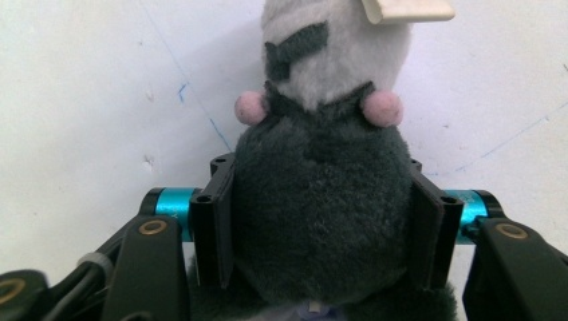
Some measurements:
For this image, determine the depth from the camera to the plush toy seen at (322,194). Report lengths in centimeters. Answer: Depth: 6.4cm.
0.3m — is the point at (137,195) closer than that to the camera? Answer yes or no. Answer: Yes.
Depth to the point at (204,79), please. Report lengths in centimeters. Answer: The point at (204,79) sits about 13.1cm away.
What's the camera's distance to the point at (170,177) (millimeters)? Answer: Looks like 128mm.
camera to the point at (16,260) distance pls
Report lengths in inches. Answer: Looks like 5.0in.
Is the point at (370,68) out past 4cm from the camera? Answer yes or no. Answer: Yes.
